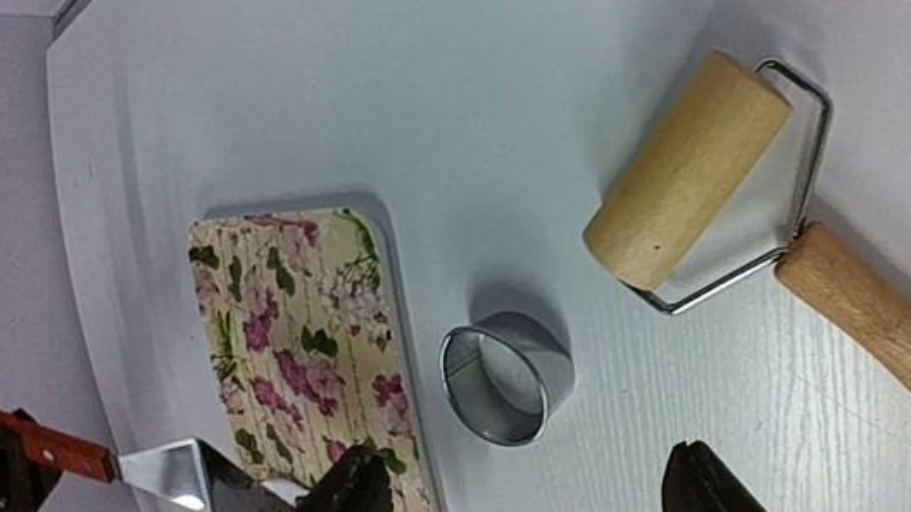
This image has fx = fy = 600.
Prompt: Say the move that gets the fingers lined up with the wooden rolling pin at <701, 152>. Answer in a sentence.
Response: To point right at the wooden rolling pin at <701, 152>, I need to shift 0.059 meters to the right and 0.001 meters up.

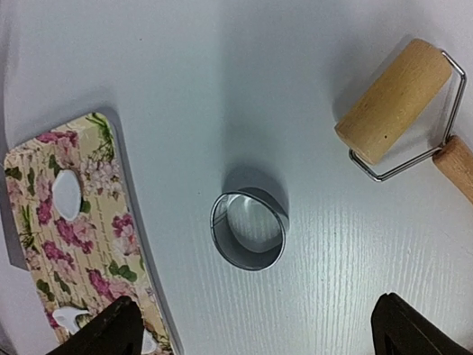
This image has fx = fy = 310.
Prompt: Say the move that gets the fingers lined up with the wooden rolling pin at <395, 100>. Answer in a sentence.
Response: To point right at the wooden rolling pin at <395, 100>, I need to shift 0.089 meters to the right and 0.036 meters up.

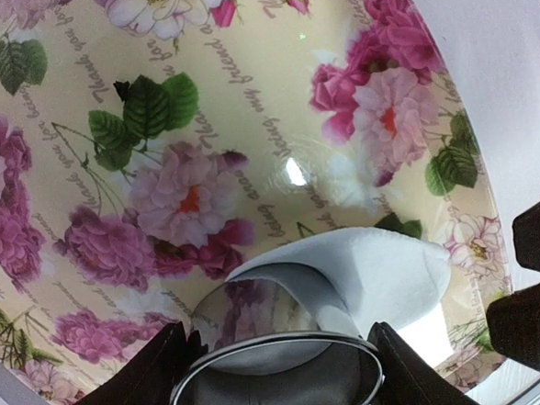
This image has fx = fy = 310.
Prompt: Say the move that gets the fingers lined up with the floral tray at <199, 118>. Answer in a sentence.
Response: To point right at the floral tray, I need to shift 0.023 meters to the left and 0.066 meters up.

